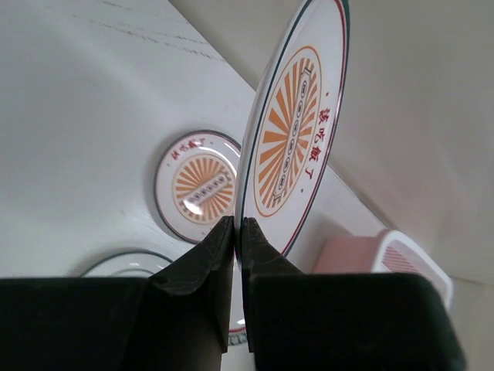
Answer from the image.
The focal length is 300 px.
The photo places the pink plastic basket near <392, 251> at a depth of 0.619 m.
